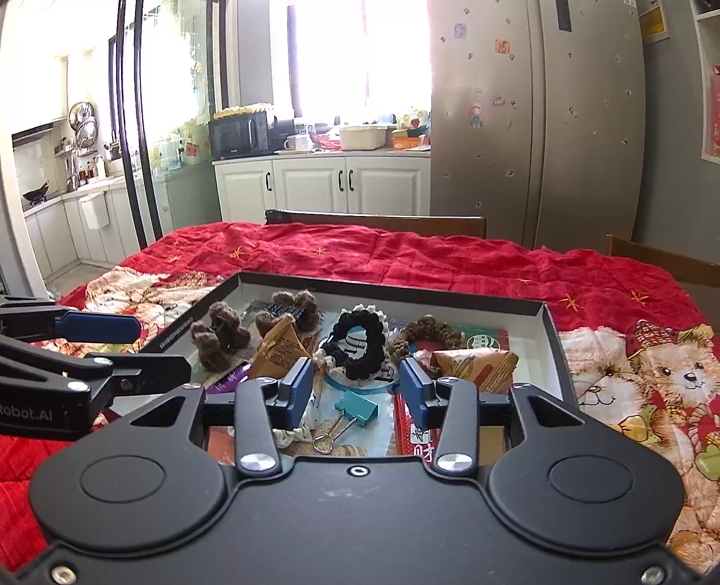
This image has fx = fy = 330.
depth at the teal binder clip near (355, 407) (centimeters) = 22
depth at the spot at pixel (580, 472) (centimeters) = 4
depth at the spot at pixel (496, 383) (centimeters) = 19
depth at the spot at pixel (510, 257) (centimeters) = 44
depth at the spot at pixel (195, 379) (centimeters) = 25
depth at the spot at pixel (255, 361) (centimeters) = 24
